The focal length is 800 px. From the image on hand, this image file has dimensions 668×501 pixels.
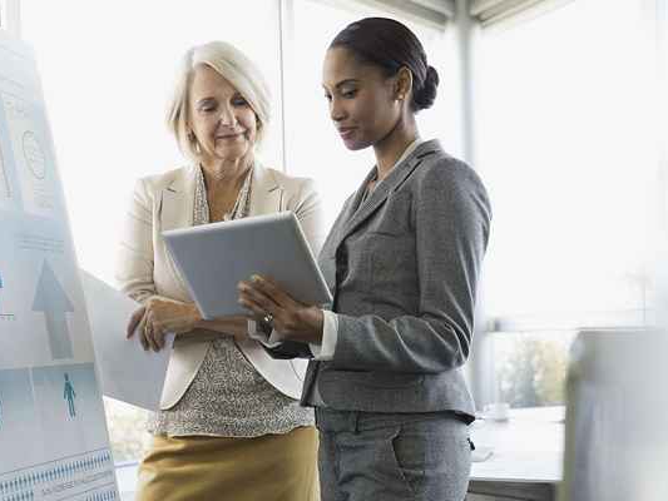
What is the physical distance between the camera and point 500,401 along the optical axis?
171 inches

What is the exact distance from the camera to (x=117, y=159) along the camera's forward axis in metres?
3.03

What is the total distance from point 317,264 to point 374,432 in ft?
1.02

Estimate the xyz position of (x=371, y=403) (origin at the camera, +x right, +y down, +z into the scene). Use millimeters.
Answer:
(60, 243, 1262)

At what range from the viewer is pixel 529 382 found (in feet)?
13.8

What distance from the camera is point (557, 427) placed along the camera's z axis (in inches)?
110

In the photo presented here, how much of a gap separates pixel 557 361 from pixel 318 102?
69.6 inches

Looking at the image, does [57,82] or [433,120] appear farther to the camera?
[433,120]

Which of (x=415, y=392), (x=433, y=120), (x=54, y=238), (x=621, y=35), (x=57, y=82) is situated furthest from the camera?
(x=433, y=120)

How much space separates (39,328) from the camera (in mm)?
1414

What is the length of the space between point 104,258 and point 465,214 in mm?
1936

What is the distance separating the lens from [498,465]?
1.97m

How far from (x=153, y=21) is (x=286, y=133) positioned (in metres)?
0.79

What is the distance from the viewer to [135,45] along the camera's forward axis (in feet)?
10.4

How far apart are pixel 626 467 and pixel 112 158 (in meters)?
2.84

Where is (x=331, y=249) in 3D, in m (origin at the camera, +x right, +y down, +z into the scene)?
(0.00, 0.00, 1.43)

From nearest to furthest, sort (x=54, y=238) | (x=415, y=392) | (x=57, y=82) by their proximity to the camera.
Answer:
(x=415, y=392) < (x=54, y=238) < (x=57, y=82)

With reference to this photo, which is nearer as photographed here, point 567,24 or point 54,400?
point 54,400

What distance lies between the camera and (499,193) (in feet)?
14.3

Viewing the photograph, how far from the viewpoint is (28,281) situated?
1.41 m

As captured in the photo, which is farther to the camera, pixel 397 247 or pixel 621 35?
pixel 621 35

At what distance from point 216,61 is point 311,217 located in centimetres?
42

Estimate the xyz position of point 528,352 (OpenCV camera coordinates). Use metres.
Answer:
(1.03, 0.54, 4.24)
